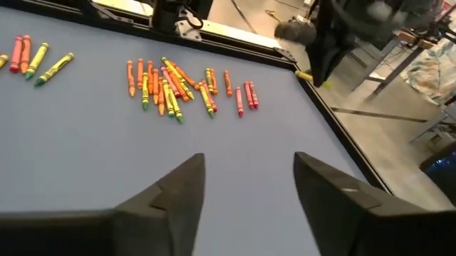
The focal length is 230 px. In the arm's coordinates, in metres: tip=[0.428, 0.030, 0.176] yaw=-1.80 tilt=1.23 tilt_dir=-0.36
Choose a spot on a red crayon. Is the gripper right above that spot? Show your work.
Red crayon: pixel (18, 43)
Where the gripper would land: below the image
Offset right in the image ≈ -0.288 m
Offset up in the image ≈ 0.272 m
Image right, in the arm's axes = (cos(yaw), sin(yaw)) = (cos(-1.80), sin(-1.80)) = (-0.227, -0.974)
Image up, in the arm's axes = (-sin(yaw), cos(yaw)) = (0.974, -0.227)
Move = offset right · image right + offset up · image up = -0.288 · (-0.227, -0.974) + 0.272 · (0.974, -0.227) = (0.330, 0.219) m
Target = tip + move = (0.428, 0.030) + (0.330, 0.219) = (0.758, 0.249) m
Distance to move = √(0.330² + 0.219²) = 0.396 m
Lined up (within 0.02 m)? 0.396 ≥ 0.02, so no
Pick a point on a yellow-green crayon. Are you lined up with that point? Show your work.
Yellow-green crayon: pixel (68, 57)
Where the gripper would land: below the image
Offset right in the image ≈ -0.222 m
Offset up in the image ≈ 0.277 m
Image right, in the arm's axes = (cos(yaw), sin(yaw)) = (cos(-1.80), sin(-1.80)) = (-0.227, -0.974)
Image up, in the arm's axes = (-sin(yaw), cos(yaw)) = (0.974, -0.227)
Move = offset right · image right + offset up · image up = -0.222 · (-0.227, -0.974) + 0.277 · (0.974, -0.227) = (0.320, 0.153) m
Target = tip + move = (0.428, 0.030) + (0.320, 0.153) = (0.748, 0.183) m
Distance to move = √(0.320² + 0.153²) = 0.355 m
Lined up (within 0.02 m)? 0.355 ≥ 0.02, so no
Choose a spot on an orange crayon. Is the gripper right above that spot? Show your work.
Orange crayon: pixel (130, 77)
Where the gripper would land: below the image
Offset right in the image ≈ -0.124 m
Offset up in the image ≈ 0.274 m
Image right, in the arm's axes = (cos(yaw), sin(yaw)) = (cos(-1.80), sin(-1.80)) = (-0.227, -0.974)
Image up, in the arm's axes = (-sin(yaw), cos(yaw)) = (0.974, -0.227)
Move = offset right · image right + offset up · image up = -0.124 · (-0.227, -0.974) + 0.274 · (0.974, -0.227) = (0.295, 0.059) m
Target = tip + move = (0.428, 0.030) + (0.295, 0.059) = (0.723, 0.089) m
Distance to move = √(0.295² + 0.059²) = 0.301 m
Lined up (within 0.02 m)? 0.301 ≥ 0.02, so no
